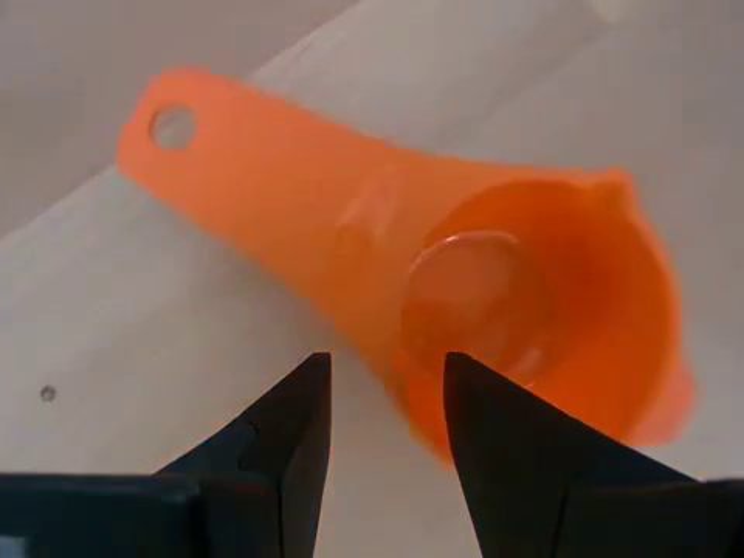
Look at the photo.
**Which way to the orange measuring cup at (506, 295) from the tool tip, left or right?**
right

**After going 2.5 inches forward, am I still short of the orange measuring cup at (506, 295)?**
No

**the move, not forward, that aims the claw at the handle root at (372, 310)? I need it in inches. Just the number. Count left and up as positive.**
0.1, 0.6

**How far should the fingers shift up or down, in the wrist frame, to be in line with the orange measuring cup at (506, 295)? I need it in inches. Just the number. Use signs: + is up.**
0.3

